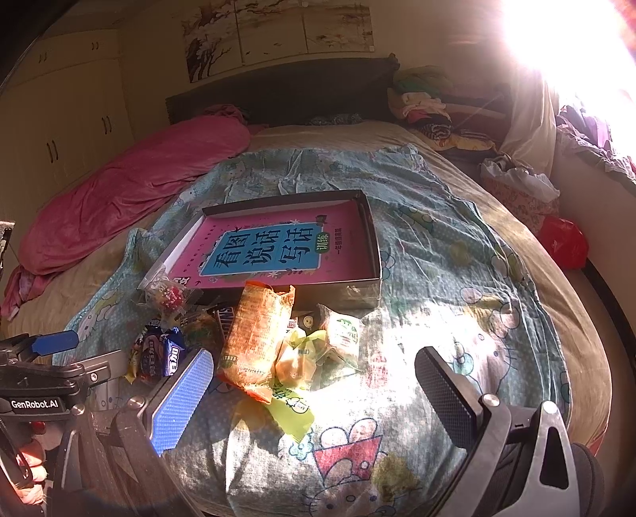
**Give a pixel on a pink duvet, and its distance along the optical axis in inches. Write "can't see it" for anything that's not in the picture.**
(131, 199), 21.3 inches

**What's the distance from my viewpoint to the orange packet at (256, 338) (inches)? Write "can't see it" for anything that's not in the picture.**
about 7.2 inches

**The blue Oreo pack — depth (inches)? Write "can't see it" for anything that's not in the picture.**
about 7.1 inches

